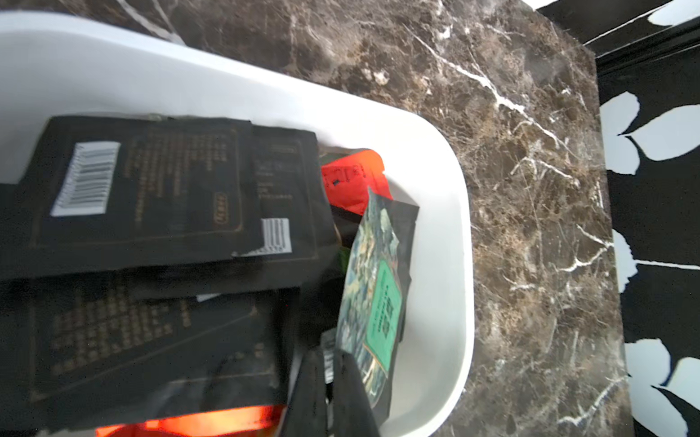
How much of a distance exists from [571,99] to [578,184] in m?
0.12

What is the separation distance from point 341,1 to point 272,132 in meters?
0.15

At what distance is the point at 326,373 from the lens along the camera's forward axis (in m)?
0.10

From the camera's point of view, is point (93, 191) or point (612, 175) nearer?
point (93, 191)

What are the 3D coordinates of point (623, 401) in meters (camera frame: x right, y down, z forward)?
(0.377, 0.235, 0.452)

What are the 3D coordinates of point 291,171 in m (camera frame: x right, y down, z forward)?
(-0.029, -0.022, 0.147)

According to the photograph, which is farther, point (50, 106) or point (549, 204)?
point (549, 204)

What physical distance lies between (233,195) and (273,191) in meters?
0.02

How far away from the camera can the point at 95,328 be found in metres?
0.10

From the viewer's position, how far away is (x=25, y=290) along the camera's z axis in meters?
0.10

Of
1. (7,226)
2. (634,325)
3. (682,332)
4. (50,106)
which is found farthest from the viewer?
(634,325)

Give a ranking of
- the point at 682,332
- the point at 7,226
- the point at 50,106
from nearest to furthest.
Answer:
1. the point at 7,226
2. the point at 50,106
3. the point at 682,332

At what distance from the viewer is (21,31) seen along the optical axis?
0.09 metres

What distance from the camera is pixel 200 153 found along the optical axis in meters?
0.13

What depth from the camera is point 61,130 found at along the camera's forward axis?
118mm

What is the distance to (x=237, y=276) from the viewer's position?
120 mm

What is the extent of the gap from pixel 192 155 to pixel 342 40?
16.2 cm

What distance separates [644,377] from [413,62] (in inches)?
24.05

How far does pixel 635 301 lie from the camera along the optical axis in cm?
53.4

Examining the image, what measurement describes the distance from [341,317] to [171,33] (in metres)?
0.18

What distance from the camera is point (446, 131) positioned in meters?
0.29

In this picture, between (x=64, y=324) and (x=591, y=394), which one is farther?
(x=591, y=394)

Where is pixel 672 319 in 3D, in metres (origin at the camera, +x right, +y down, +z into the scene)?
(0.496, 0.144, 0.498)
